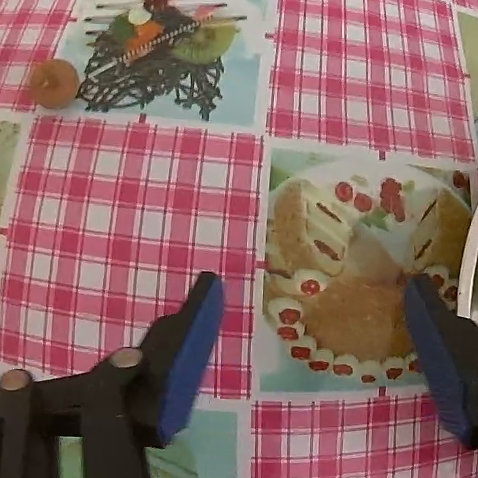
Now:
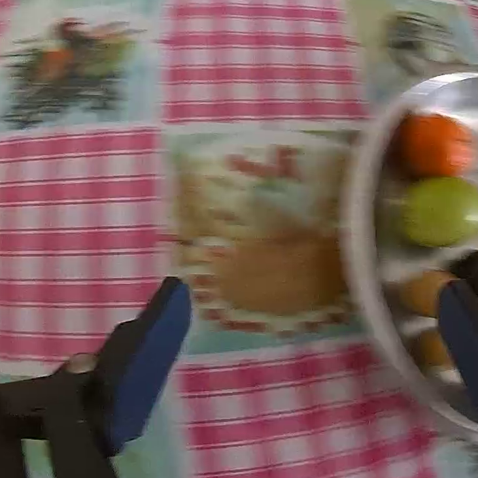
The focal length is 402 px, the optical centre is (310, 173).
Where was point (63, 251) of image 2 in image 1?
[134, 263]
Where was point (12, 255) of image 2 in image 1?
[72, 257]
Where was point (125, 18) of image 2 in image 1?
[227, 1]
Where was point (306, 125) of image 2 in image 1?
[413, 159]
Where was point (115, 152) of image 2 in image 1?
[207, 157]
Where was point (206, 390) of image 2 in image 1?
[282, 427]
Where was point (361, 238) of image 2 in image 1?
[468, 297]
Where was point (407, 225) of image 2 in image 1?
out of view
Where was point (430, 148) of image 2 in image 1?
out of view
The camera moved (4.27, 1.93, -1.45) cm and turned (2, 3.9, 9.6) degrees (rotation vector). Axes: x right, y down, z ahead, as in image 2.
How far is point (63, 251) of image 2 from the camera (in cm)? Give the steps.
Match in image 1: (134, 263)
Lens distortion: too large to triangulate
Depth by eye ≈ 16.9 cm
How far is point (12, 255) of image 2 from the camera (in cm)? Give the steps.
Match in image 1: (72, 257)
Lens distortion: too large to triangulate
Depth by eye ≈ 16.0 cm
